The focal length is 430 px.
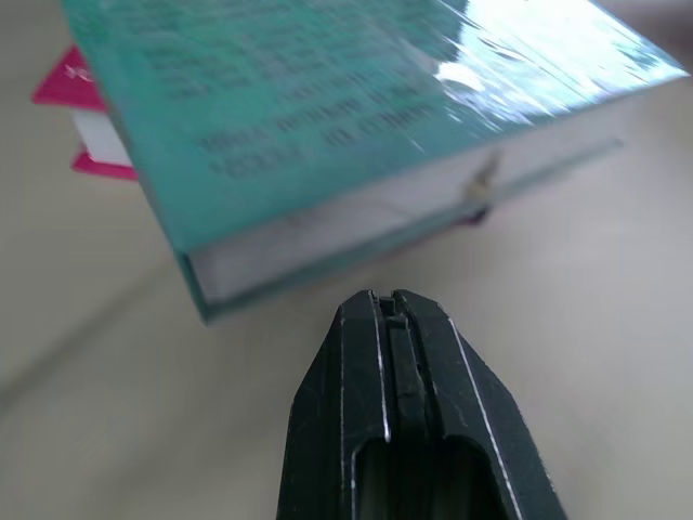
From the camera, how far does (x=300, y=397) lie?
0.067 meters

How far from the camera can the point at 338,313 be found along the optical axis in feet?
0.256

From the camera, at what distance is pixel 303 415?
6.4 cm

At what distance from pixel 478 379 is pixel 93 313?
0.323 feet

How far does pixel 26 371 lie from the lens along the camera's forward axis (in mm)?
105

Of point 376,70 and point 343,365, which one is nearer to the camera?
point 343,365

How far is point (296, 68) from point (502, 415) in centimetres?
8.9

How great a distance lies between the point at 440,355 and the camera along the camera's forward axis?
0.069 m

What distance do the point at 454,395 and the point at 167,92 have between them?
0.286 ft

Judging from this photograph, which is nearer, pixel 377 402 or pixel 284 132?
pixel 377 402

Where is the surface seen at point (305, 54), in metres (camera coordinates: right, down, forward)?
(-0.009, -0.053, 0.109)

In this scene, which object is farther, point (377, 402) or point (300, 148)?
point (300, 148)

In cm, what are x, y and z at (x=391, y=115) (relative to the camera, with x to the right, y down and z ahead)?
(1.2, -3.4, 9.9)

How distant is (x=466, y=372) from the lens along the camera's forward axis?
6.7cm

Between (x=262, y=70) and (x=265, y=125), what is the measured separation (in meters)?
0.021

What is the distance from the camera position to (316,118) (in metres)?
0.095

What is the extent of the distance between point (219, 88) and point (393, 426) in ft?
0.268

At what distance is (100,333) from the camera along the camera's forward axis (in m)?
0.110

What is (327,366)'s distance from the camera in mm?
68

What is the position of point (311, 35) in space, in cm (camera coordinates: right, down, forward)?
(-0.8, -6.2, 11.6)
